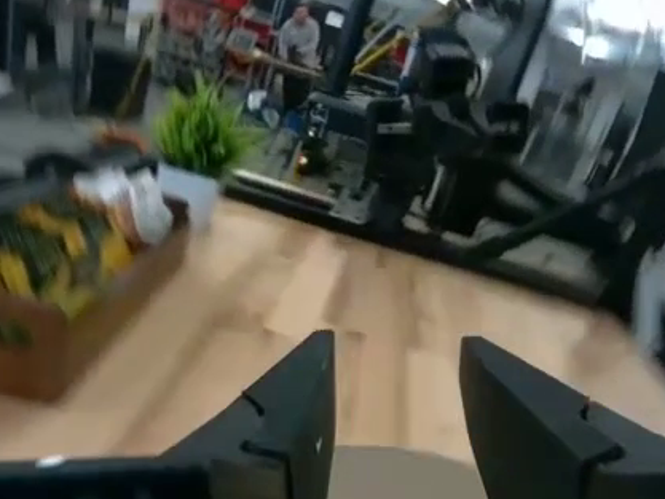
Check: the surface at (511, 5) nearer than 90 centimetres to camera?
yep
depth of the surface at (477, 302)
About 45.2 centimetres from the camera.
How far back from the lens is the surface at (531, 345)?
The depth is 41.8 centimetres.
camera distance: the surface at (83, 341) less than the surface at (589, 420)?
nope
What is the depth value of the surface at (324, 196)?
About 53.7 centimetres.
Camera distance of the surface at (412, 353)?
The surface at (412, 353) sits about 35.8 centimetres away.
